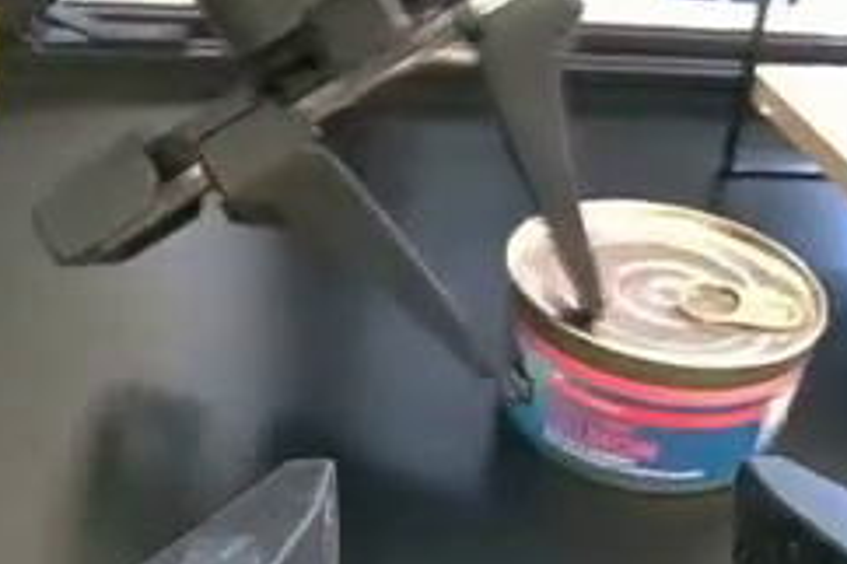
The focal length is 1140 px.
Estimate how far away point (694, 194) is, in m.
0.451
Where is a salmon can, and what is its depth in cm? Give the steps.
Position in the image: (652, 383)
Edge pixels: (516, 346), (813, 346)
Apparent size = 813 − 516 = 297 px
Real size ≈ 7.2 cm
Distance from the camera = focal length × real size ÷ apparent size = 1140 × 7.2 ÷ 297 = 27.6 cm
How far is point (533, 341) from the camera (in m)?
0.286
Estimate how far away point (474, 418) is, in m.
0.311
